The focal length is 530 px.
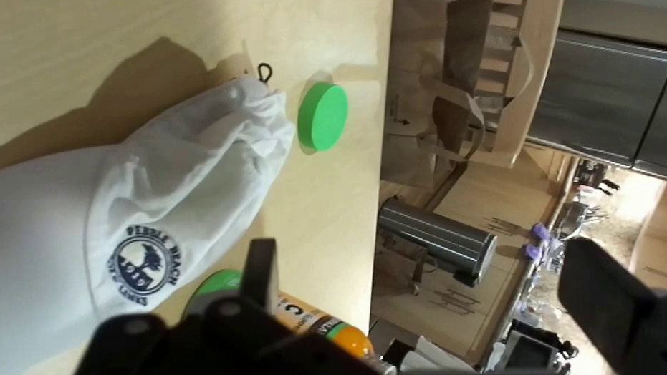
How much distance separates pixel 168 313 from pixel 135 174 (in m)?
0.169

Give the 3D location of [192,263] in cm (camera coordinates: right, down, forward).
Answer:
(-8.9, 4.8, 32.8)

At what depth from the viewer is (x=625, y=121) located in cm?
323.3

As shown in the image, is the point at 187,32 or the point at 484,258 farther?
the point at 484,258

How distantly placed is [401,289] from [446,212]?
885mm

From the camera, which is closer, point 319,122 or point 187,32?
point 187,32

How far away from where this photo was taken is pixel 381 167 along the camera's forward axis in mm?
815

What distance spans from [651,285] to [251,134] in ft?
13.288

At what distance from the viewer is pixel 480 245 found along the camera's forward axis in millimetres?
2748

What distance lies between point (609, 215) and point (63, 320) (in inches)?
174.71

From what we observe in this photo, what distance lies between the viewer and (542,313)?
10.661ft

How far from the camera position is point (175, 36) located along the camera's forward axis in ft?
1.162

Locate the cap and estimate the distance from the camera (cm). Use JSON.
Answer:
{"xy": [93, 227], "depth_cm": 28.1}

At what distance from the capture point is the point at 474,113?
65.5 cm

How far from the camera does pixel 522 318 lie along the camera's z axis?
124.49 inches

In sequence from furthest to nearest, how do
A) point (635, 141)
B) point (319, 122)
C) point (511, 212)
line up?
1. point (511, 212)
2. point (635, 141)
3. point (319, 122)

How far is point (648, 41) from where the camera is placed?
9.938 ft

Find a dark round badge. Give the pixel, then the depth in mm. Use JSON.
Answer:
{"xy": [143, 265], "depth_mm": 312}

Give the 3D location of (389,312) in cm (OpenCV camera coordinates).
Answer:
(31.1, 70.1, 291.9)
